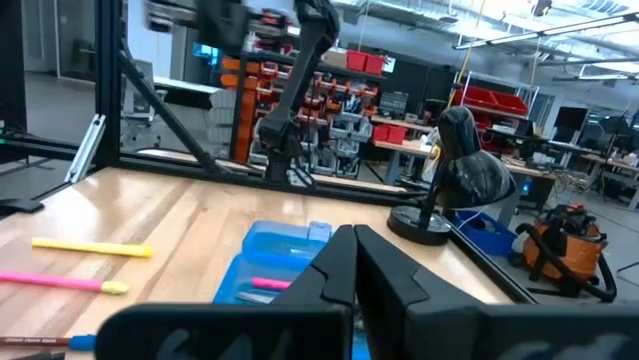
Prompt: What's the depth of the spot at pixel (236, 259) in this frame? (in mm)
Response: 384 millimetres

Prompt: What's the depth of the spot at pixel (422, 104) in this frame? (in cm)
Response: 407.4 centimetres

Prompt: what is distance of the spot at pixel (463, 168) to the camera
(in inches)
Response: 19.8 inches

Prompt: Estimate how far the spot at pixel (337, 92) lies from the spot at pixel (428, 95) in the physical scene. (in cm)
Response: 245.4 centimetres

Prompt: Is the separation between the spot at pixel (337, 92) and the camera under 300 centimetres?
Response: Yes

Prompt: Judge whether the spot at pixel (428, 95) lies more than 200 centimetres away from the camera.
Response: Yes

